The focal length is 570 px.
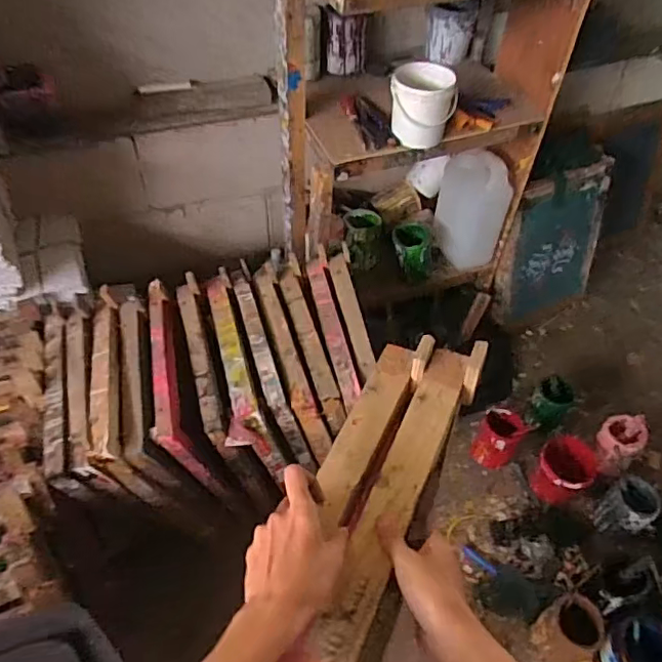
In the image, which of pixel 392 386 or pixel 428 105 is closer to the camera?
pixel 392 386

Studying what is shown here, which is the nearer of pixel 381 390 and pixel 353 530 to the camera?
pixel 353 530

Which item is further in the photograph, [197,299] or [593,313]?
[593,313]

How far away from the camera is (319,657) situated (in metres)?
0.432

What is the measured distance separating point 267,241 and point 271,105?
1.189 ft

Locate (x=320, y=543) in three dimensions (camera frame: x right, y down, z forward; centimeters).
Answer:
(-0.8, 16.5, 44.3)

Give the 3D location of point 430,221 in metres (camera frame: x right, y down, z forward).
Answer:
(0.276, -0.302, 1.586)

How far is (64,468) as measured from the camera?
36.89 inches

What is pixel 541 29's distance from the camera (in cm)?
119.0

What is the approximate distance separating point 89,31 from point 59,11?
0.206 ft

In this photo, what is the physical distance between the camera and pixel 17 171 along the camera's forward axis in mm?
1274

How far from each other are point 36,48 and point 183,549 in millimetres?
1084

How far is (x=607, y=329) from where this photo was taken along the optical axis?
5.729ft

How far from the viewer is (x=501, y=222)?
1.444 metres

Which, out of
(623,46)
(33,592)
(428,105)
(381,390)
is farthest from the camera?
(623,46)

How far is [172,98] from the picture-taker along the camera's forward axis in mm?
1329

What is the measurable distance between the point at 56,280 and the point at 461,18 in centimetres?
108.9

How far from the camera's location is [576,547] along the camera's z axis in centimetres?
130.0

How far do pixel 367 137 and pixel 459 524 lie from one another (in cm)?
88.8

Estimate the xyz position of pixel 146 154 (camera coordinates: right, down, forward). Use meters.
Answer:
(-0.447, -0.427, 1.385)

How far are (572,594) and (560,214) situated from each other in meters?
0.980

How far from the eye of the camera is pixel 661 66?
180.2cm

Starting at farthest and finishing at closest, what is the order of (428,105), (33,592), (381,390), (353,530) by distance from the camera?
1. (428,105)
2. (33,592)
3. (381,390)
4. (353,530)
